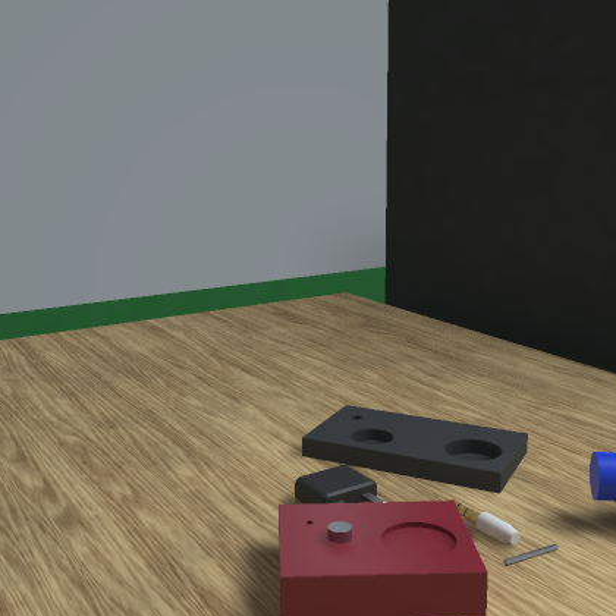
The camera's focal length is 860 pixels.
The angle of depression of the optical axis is 13 deg.
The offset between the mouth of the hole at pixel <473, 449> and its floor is 1.1 centimetres.
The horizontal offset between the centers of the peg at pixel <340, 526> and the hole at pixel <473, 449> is 18.5 centimetres.
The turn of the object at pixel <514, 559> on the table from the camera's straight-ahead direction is 62 deg.
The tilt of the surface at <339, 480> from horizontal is 0 deg.
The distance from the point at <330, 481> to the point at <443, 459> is 9.0 centimetres.
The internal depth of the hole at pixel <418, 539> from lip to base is 0.3 centimetres.
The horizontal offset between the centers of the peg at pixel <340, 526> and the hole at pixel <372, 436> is 18.4 centimetres.
